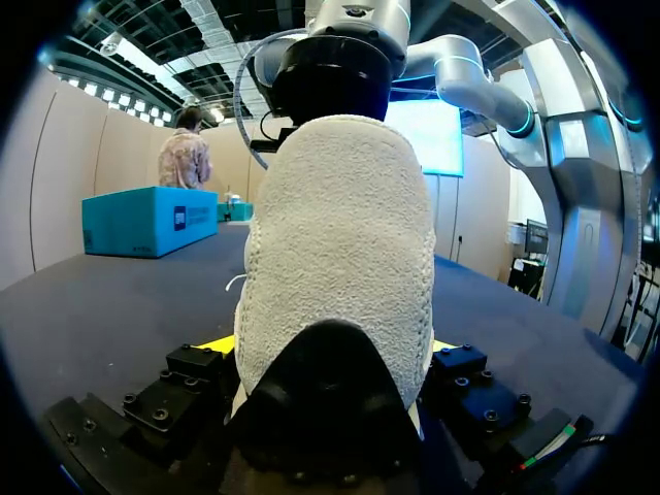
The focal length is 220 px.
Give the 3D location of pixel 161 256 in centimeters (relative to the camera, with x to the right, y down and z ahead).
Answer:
(-33.5, 0.8, 34.6)

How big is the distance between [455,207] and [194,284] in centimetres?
251.1

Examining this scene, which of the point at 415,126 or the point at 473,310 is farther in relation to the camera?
the point at 415,126

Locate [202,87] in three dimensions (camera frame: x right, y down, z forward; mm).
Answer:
(-2667, -3514, 3044)

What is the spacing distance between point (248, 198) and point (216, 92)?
3424mm

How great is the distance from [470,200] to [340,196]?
2.652m

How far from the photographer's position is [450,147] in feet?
4.303

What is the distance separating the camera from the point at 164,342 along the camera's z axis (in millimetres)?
123

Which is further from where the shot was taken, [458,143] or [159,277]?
[458,143]

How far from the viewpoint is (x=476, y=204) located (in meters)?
2.065

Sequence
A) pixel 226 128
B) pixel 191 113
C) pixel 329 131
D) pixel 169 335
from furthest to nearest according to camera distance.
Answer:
pixel 226 128
pixel 191 113
pixel 169 335
pixel 329 131

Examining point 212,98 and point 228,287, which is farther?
point 212,98

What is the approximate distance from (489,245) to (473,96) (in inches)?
98.92

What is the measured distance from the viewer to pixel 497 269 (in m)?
2.204

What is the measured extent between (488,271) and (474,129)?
208.3 cm

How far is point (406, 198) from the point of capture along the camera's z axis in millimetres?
56

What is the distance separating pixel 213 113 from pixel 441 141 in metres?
4.841

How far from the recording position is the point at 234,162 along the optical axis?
2195mm

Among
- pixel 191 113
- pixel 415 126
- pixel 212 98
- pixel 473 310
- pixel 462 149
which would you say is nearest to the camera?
pixel 473 310

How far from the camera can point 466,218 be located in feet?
6.947

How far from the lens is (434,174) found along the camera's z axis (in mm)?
1440

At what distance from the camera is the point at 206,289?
9.27 inches

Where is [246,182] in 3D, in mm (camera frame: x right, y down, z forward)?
(-906, -787, 2233)
